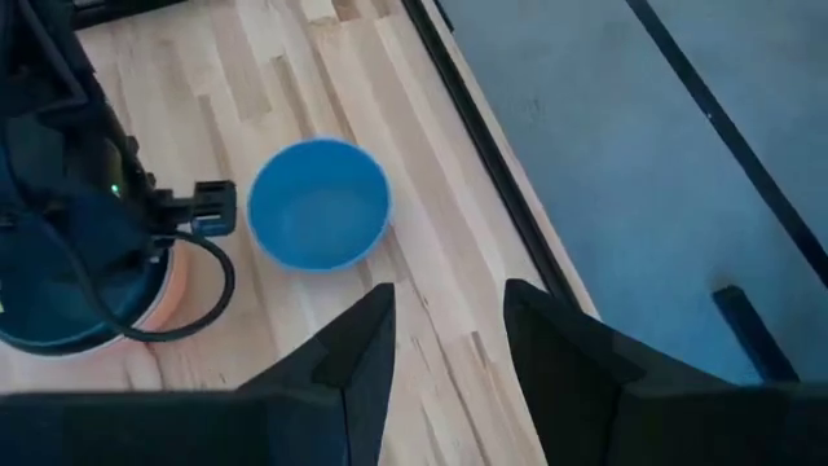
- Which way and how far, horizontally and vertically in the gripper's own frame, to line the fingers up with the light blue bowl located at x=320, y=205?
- left by 12.3 centimeters, down by 9.0 centimeters
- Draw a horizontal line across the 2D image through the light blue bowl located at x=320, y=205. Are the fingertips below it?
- yes
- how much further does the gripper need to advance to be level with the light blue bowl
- approx. 39.0 centimeters
